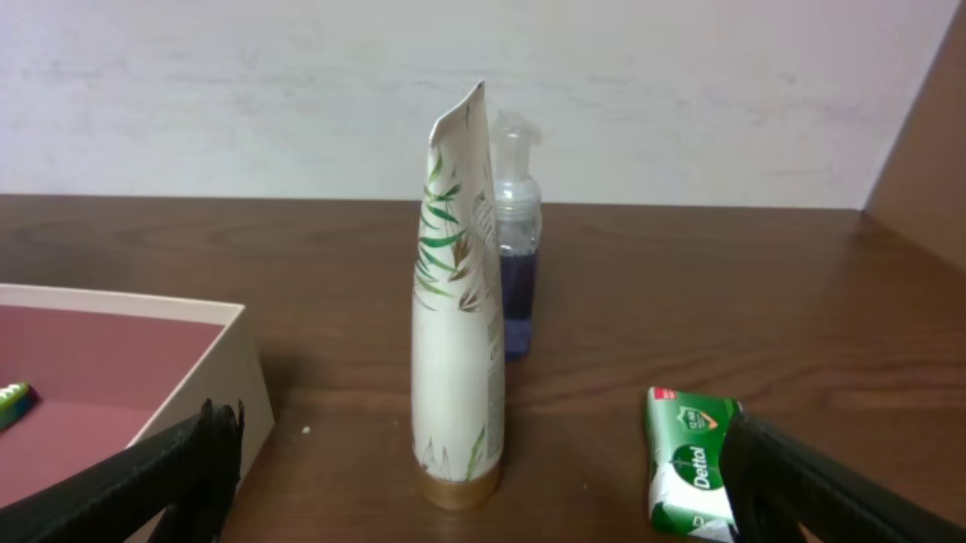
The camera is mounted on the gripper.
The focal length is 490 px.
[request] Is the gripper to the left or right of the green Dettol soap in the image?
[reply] Left
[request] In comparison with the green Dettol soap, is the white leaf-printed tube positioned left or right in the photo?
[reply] Left
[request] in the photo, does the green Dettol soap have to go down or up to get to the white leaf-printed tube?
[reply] Up
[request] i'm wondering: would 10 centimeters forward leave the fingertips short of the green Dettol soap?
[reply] Yes
